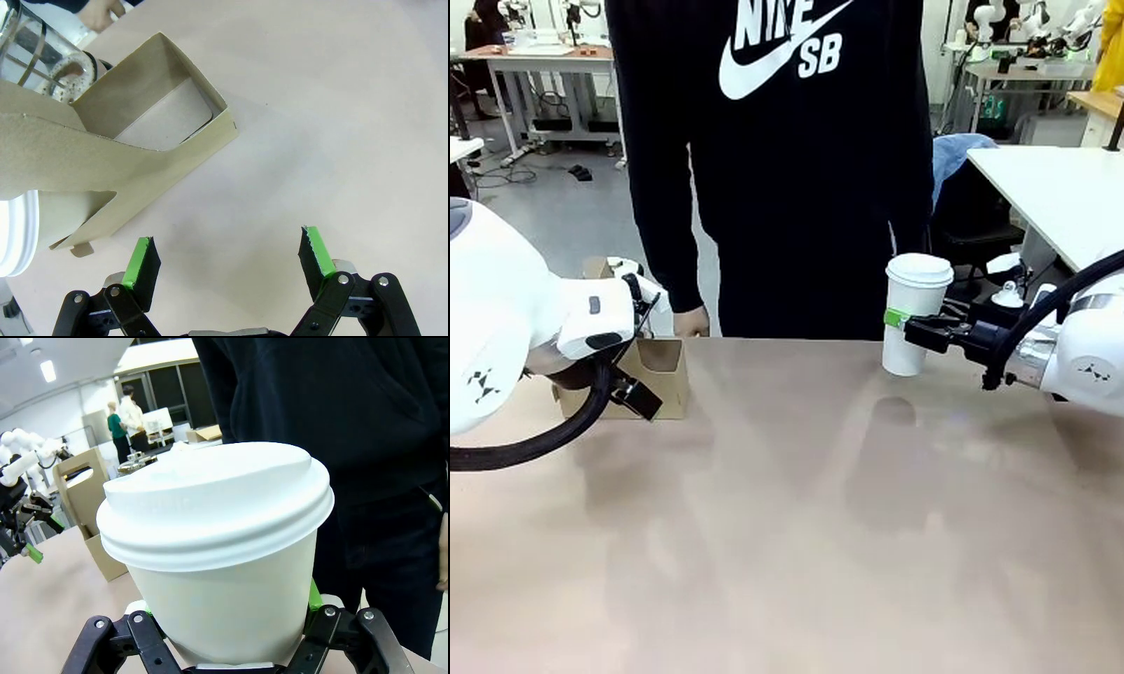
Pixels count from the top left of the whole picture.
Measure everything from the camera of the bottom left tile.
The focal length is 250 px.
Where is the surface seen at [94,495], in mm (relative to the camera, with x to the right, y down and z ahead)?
(-259, -32, 465)

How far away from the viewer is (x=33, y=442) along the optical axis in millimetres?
1704

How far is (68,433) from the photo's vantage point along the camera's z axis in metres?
5.05

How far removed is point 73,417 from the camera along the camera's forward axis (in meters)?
5.03

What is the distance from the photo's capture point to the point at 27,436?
1621 mm

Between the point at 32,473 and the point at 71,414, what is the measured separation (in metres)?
3.69

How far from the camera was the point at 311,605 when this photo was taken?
104 mm

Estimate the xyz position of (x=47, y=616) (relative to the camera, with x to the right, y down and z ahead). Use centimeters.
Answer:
(-31.5, 18.7, 35.3)

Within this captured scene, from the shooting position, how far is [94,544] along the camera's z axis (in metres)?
0.40

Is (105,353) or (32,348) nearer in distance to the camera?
(32,348)

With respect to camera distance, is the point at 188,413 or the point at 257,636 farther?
the point at 188,413

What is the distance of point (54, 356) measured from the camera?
271.0 cm

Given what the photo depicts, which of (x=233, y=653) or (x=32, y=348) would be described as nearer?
(x=233, y=653)

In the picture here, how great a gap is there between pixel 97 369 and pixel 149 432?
6.647 ft

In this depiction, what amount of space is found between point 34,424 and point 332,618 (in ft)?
21.58

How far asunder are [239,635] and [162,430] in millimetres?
5144

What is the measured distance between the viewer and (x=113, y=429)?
4.11 meters

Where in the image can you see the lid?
[211,495]
